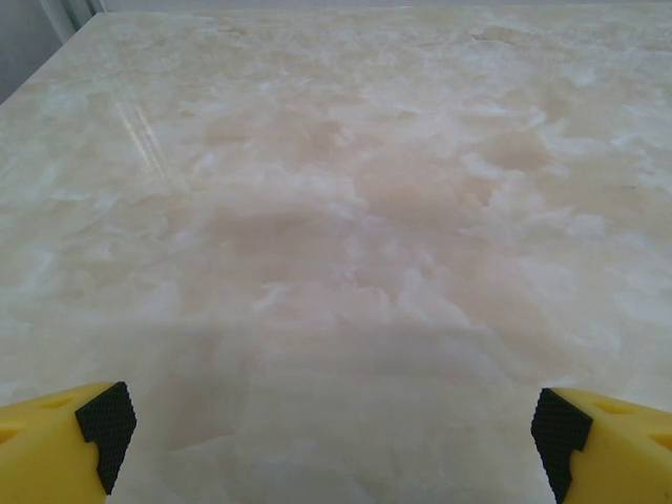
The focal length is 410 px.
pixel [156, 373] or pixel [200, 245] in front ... Pixel [156, 373].
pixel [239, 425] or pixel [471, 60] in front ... Pixel [239, 425].
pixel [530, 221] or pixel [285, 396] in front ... Pixel [285, 396].
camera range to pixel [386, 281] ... 18.3 cm.
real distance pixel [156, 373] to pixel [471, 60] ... 28.8 cm.
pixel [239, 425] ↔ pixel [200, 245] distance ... 9.1 cm.
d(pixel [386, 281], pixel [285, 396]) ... 6.5 cm.
